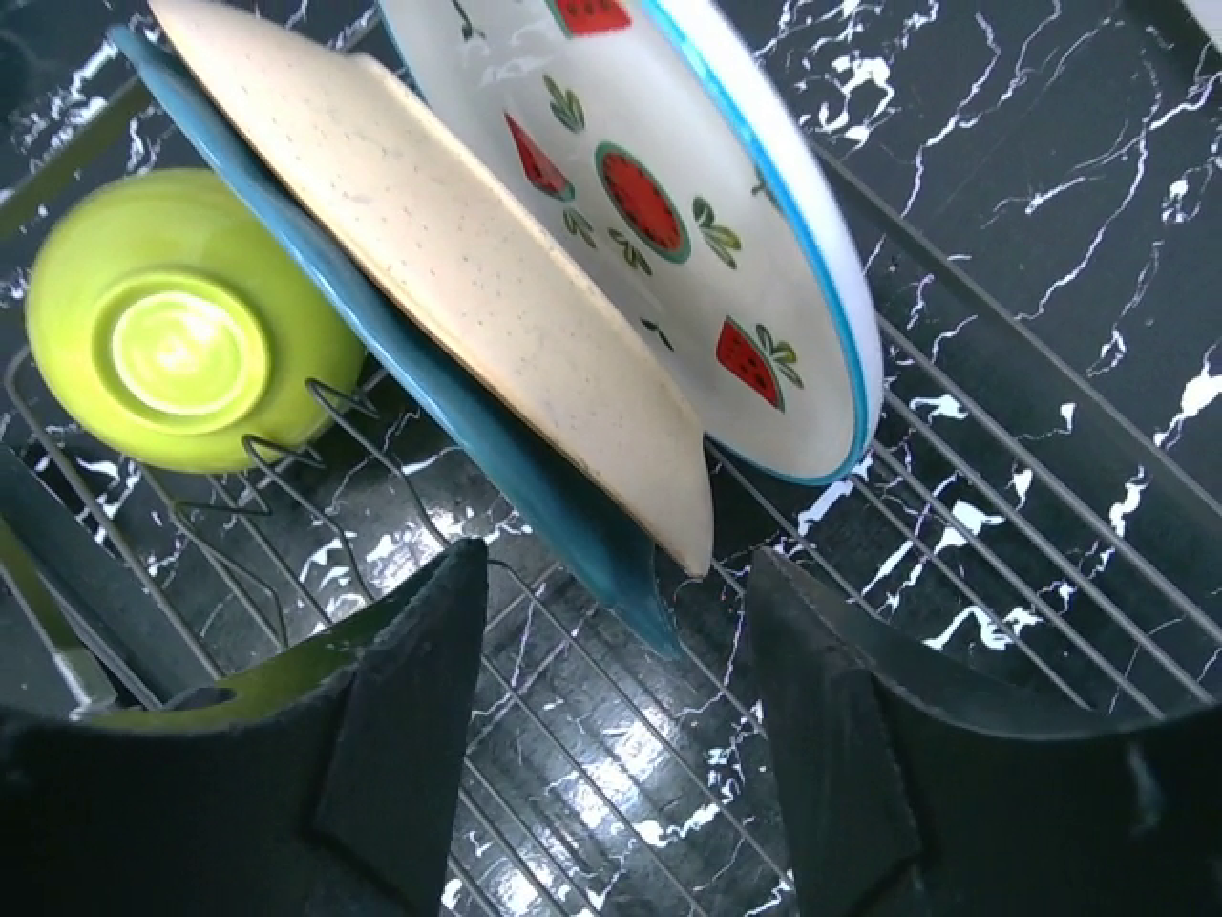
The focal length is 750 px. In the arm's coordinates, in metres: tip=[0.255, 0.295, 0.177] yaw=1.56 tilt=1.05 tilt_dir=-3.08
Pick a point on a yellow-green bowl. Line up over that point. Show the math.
Yellow-green bowl: at (180, 335)
Going straight down, the gripper lands at: (609, 564)
Offset right in the picture: about -0.142 m
Offset up in the picture: about 0.075 m
Picture right, in the arm's axes = (cos(yaw), sin(yaw)) = (cos(1.56), sin(1.56)) = (0.011, 1.000)
Picture up, in the arm's axes = (-sin(yaw), cos(yaw)) = (-1.000, 0.011)
Move = offset right * picture right + offset up * picture up = -0.142 * (0.011, 1.000) + 0.075 * (-1.000, 0.011) = (-0.077, -0.141) m
Target = tip + move = (0.255, 0.295) + (-0.077, -0.141) = (0.178, 0.154) m
Distance to move = sqrt((-0.077)^2 + (-0.141)^2) = 0.161 m
Lined up before the move (within 0.02 m)? 0.161 >= 0.02, so no
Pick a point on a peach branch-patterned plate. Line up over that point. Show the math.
Peach branch-patterned plate: at (434, 230)
Going straight down, the gripper lands at: (609, 564)
Offset right in the picture: about -0.026 m
Offset up in the picture: about 0.057 m
Picture right, in the arm's axes = (cos(yaw), sin(yaw)) = (cos(1.56), sin(1.56)) = (0.011, 1.000)
Picture up, in the arm's axes = (-sin(yaw), cos(yaw)) = (-1.000, 0.011)
Move = offset right * picture right + offset up * picture up = -0.026 * (0.011, 1.000) + 0.057 * (-1.000, 0.011) = (-0.057, -0.025) m
Target = tip + move = (0.255, 0.295) + (-0.057, -0.025) = (0.198, 0.270) m
Distance to move = sqrt((-0.057)^2 + (-0.025)^2) = 0.062 m
Lined up before the move (within 0.02 m)? 0.062 >= 0.02, so no
